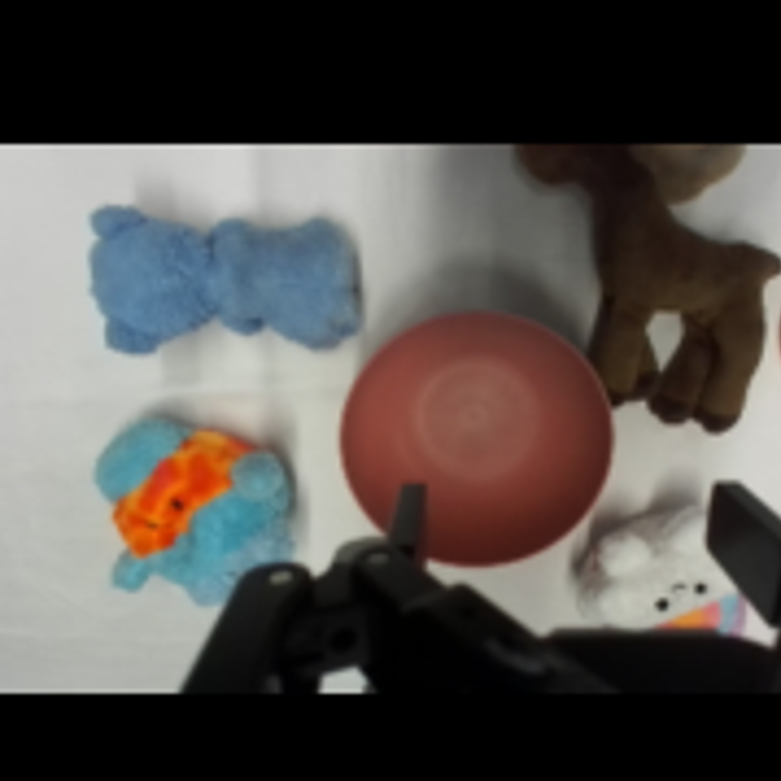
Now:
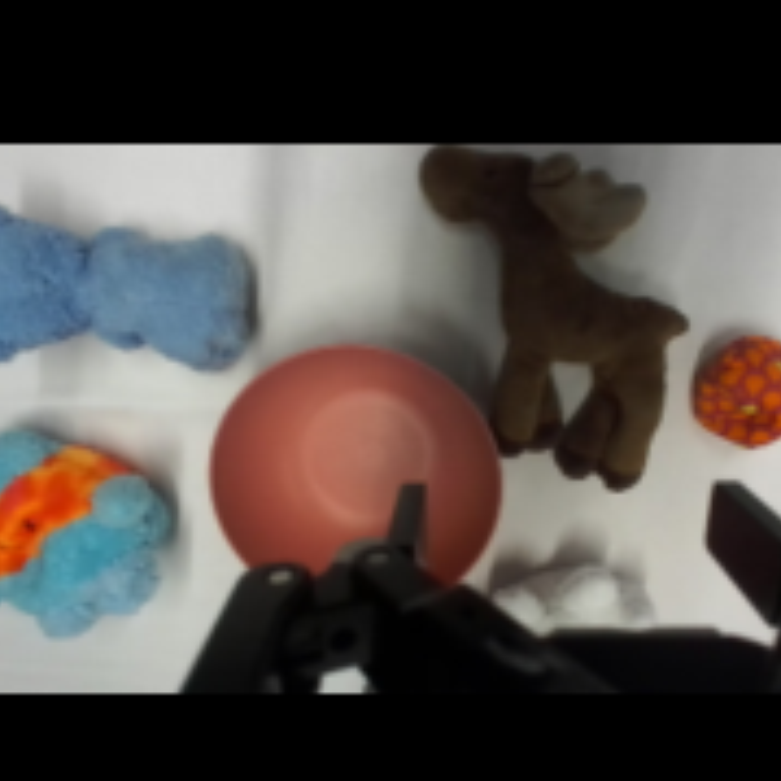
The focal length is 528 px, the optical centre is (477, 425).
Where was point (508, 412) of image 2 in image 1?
[611, 365]
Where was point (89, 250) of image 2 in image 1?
[212, 243]
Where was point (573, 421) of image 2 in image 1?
[668, 369]
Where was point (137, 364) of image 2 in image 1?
[253, 348]
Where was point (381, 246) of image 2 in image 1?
[477, 215]
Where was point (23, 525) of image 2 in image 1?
[172, 504]
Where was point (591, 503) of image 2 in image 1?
[688, 448]
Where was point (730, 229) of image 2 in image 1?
out of view
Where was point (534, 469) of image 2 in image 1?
[632, 418]
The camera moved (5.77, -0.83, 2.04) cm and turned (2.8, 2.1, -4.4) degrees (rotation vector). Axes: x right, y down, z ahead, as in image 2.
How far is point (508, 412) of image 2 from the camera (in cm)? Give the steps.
Same point in image 1: (611, 365)
Lens distortion: small
Without the rotation = (611, 365) rotated by (-2.8, -2.1, 4.4) degrees = (593, 401)
Parallax in x = 593 − 508 = 85 px
Pixels from centre = 593 − 477 = 116 px
Depth = (focal length × move right − pixels from centre × move ahead) ÷ parallax = (528 × 5.77 − 116 × 2.04) ÷ 85 = (3046.56 − 236.64) ÷ 85 = 2809.92 ÷ 85 = 33.1 cm
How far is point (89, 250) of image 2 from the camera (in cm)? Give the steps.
Same point in image 1: (212, 243)
Lens distortion: small
Without the rotation = (212, 243) rotated by (-2.8, -2.1, 4.4) degrees = (206, 248)
Parallax in x = 206 − 89 = 117 px
Pixels from centre = 206 − 477 = -271 px
Depth = (focal length × move right − pixels from centre × move ahead) ÷ parallax = (528 × 5.77 − (-271) × 2.04) ÷ 117 = (3046.56 − (-552.84)) ÷ 117 = 3599.4 ÷ 117 = 30.8 cm
